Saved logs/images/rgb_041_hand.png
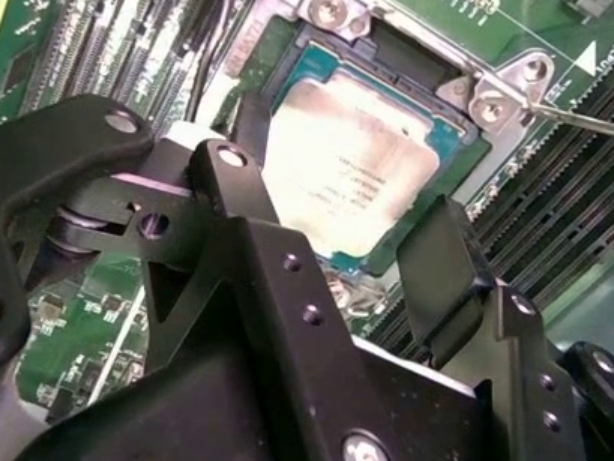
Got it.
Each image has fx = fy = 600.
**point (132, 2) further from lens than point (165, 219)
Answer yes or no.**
Yes.

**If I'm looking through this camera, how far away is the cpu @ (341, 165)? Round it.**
15 cm.

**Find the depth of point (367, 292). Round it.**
18 cm.

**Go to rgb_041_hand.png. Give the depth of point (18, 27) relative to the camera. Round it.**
12 cm.

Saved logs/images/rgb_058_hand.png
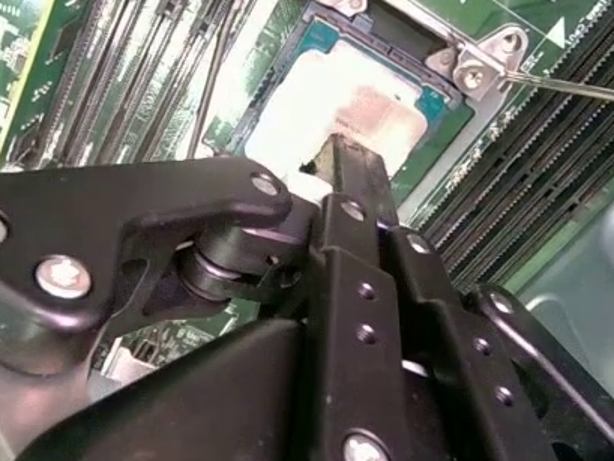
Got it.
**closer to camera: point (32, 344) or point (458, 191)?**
Point (32, 344).

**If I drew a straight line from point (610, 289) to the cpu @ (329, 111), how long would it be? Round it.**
10 cm.

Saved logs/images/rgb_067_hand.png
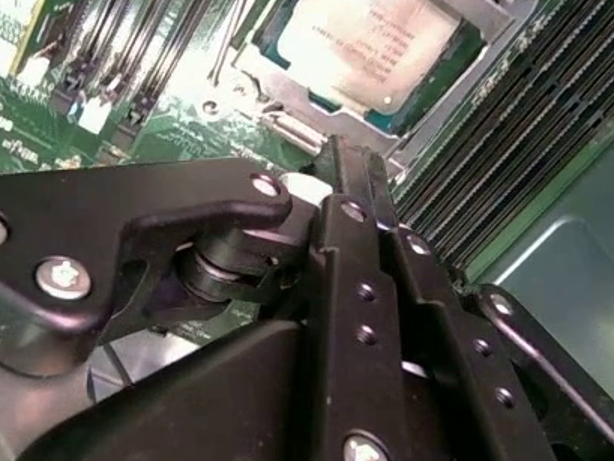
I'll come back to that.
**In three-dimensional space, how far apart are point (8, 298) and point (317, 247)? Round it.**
6 cm.

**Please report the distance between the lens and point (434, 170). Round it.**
20 cm.

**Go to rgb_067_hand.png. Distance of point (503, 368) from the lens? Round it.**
10 cm.

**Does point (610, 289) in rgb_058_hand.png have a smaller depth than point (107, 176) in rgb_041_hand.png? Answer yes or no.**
No.

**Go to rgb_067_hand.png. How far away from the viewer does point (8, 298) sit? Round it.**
7 cm.

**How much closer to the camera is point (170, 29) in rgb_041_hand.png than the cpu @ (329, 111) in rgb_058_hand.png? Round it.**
3 cm.

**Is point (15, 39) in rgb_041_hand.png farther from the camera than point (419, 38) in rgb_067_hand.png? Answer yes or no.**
No.

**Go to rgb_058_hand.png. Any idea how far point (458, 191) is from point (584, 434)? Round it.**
10 cm.

